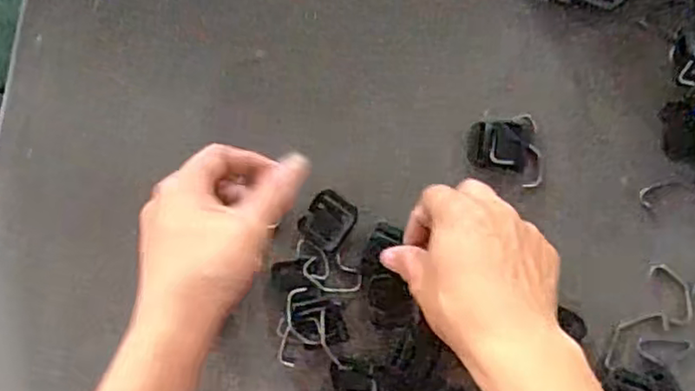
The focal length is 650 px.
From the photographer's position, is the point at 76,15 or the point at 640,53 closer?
the point at 640,53

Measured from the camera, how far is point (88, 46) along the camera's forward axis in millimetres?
443

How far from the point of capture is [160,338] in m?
0.294

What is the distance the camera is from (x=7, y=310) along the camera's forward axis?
440 mm

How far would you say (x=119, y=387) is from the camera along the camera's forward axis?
28.6 cm

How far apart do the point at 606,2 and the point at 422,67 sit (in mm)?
110

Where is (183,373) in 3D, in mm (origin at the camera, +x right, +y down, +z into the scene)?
(-76, 82, 298)

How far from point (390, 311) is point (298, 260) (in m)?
0.066

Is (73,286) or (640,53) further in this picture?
(73,286)

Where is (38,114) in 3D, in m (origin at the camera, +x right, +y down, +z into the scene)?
(-0.210, -0.055, 0.440)

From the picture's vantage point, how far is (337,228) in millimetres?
411

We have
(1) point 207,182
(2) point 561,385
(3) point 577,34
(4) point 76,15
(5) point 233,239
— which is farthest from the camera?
(4) point 76,15

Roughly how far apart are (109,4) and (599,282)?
363mm

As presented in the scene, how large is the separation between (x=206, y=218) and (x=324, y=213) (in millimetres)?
108

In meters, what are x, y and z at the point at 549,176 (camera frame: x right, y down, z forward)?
(0.121, -0.011, 0.397)

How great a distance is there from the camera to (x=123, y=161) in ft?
1.444

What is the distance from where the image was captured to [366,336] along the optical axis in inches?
15.95

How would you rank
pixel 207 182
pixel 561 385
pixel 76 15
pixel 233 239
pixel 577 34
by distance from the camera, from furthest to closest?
pixel 76 15, pixel 577 34, pixel 207 182, pixel 233 239, pixel 561 385

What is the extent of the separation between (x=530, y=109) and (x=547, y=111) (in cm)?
1.0

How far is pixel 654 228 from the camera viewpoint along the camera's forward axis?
38.8 centimetres

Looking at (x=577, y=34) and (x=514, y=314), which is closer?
(x=514, y=314)

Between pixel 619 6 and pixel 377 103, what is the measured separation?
14.9cm

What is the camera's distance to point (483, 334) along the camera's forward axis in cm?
29.6
